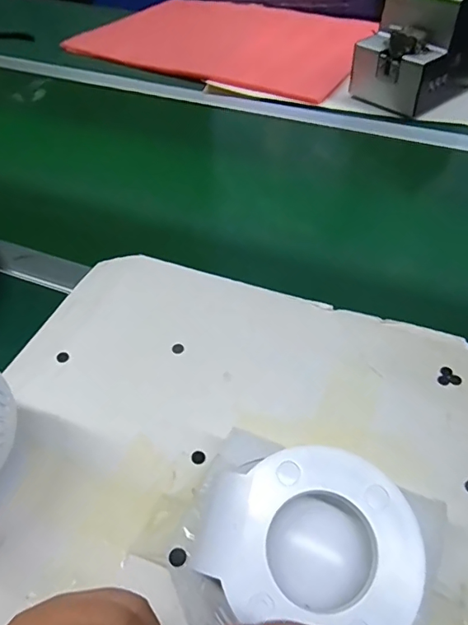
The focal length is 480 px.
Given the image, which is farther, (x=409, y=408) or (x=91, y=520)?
(x=409, y=408)

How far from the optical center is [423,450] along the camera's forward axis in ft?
1.164

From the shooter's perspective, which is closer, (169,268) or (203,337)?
(203,337)

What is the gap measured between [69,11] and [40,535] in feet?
4.347

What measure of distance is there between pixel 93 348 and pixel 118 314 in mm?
43

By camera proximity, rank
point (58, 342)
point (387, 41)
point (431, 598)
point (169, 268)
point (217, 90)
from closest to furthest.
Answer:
point (431, 598) → point (58, 342) → point (169, 268) → point (387, 41) → point (217, 90)

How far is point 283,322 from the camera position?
439 mm

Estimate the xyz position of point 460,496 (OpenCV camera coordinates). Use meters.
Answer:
(0.160, 0.130, 0.331)

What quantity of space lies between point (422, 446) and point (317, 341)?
0.123 meters

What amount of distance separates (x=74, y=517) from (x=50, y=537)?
0.019 m

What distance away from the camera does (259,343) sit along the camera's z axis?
42.6 centimetres

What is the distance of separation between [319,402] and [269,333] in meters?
0.081

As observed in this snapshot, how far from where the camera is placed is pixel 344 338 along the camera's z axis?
16.80 inches

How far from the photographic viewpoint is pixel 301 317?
0.443 meters

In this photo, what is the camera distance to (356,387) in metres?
0.394

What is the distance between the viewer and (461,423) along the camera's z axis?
1.212 feet

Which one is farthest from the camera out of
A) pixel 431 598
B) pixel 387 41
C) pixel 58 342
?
pixel 387 41

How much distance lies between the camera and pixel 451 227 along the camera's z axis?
56.18 inches

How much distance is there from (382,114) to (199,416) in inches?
23.83

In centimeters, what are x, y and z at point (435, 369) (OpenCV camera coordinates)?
(17.2, 4.9, 40.3)

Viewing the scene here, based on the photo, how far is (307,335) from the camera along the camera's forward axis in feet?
1.409

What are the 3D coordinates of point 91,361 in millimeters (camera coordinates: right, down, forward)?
(-126, 44, 419)

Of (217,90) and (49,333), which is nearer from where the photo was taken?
(49,333)
